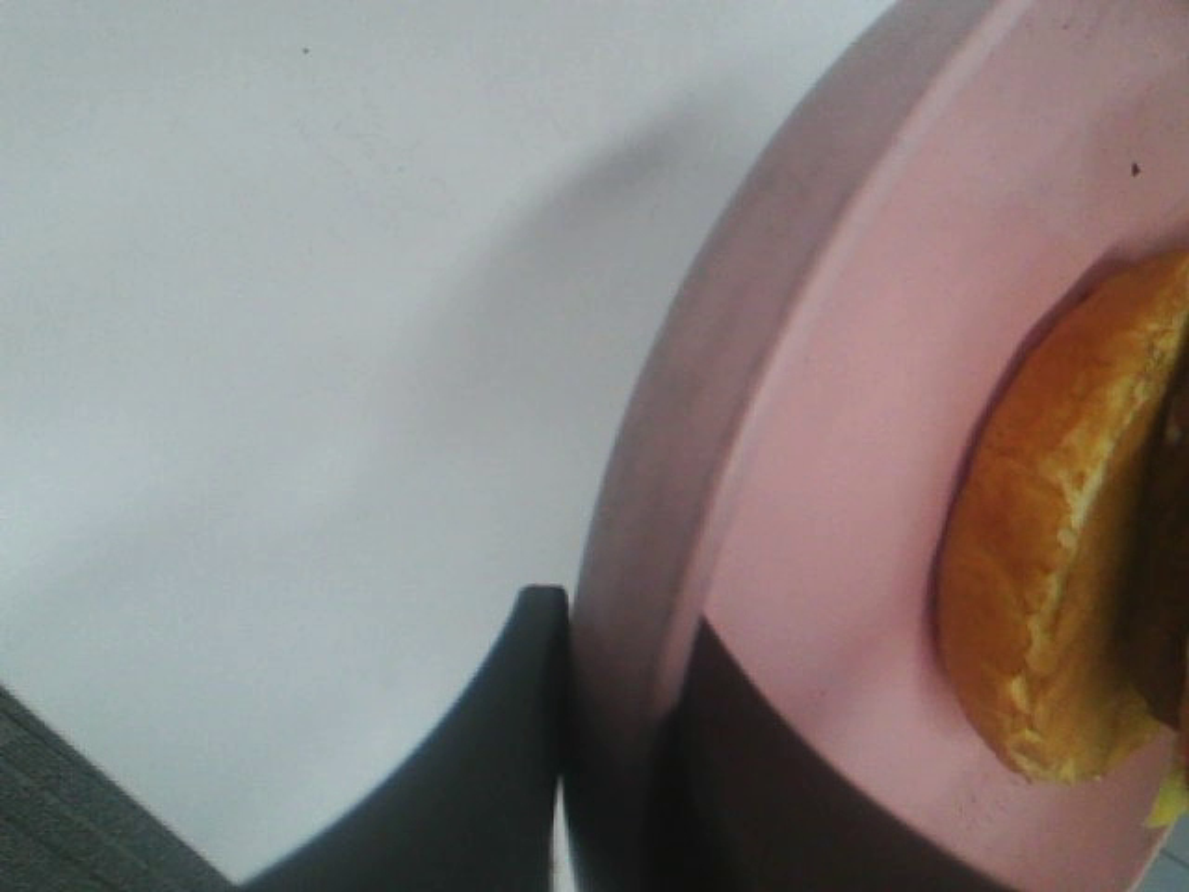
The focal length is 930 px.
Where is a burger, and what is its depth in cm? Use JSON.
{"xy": [1059, 560], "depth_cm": 14.4}
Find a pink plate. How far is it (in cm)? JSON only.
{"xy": [836, 428], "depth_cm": 13.3}
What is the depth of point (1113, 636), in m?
0.16
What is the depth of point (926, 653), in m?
0.16
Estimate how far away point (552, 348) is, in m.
0.26
